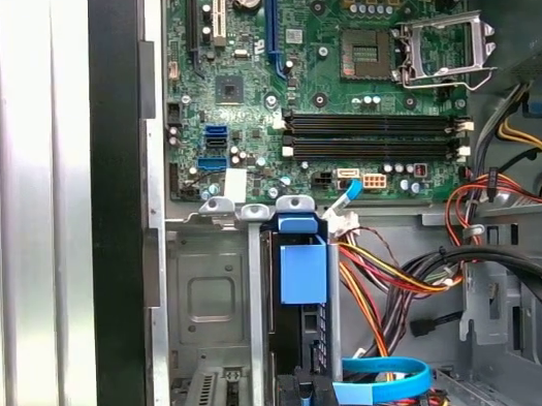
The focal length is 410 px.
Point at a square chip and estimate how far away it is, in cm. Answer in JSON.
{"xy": [365, 47], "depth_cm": 32.7}
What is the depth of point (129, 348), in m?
0.158
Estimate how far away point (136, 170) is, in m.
0.159
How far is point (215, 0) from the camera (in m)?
0.303
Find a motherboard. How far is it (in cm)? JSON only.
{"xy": [292, 93], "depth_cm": 32.2}
